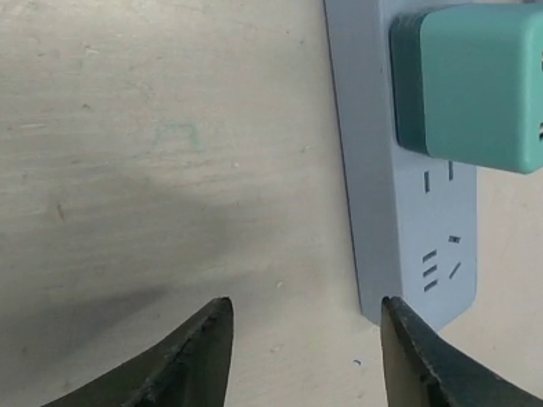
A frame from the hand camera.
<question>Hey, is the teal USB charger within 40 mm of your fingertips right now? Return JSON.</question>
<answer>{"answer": false}</answer>
